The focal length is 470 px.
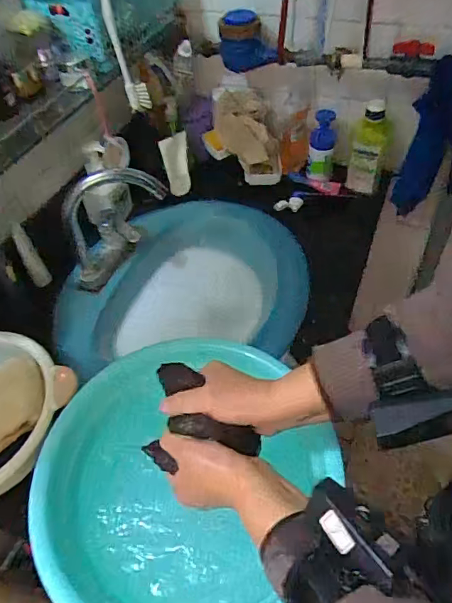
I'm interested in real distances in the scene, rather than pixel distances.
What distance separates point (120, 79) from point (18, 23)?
0.537ft

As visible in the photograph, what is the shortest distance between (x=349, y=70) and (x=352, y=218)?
11.70 inches

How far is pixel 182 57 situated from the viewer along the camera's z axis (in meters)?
0.880

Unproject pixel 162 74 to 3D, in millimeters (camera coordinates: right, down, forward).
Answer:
(-126, -452, 904)

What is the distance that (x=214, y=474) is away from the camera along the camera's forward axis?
417 millimetres

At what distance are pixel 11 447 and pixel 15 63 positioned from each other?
1.749 ft

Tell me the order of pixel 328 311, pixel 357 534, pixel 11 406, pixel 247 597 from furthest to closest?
pixel 328 311 > pixel 11 406 > pixel 247 597 > pixel 357 534

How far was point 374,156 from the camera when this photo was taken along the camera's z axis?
0.915 meters

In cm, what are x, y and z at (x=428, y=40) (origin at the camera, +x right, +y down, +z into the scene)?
(34.9, -44.9, 77.9)

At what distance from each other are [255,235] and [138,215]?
0.817 ft

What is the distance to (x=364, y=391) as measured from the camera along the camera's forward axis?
0.405 metres

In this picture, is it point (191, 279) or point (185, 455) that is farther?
point (191, 279)

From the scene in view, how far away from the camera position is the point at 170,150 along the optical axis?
0.909m

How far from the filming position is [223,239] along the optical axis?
940mm

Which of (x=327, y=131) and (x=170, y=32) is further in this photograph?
(x=327, y=131)

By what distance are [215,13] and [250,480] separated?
2.872 ft

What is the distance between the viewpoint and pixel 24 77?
0.675 meters

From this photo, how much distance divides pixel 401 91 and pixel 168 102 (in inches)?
17.96

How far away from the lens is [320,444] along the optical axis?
1.829ft

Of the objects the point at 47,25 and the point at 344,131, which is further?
the point at 344,131

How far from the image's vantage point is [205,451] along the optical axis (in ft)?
1.413

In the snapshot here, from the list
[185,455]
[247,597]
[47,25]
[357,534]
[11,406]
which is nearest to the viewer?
[357,534]

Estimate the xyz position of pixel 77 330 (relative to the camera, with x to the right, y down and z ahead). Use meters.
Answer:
(-0.256, 0.049, 0.810)
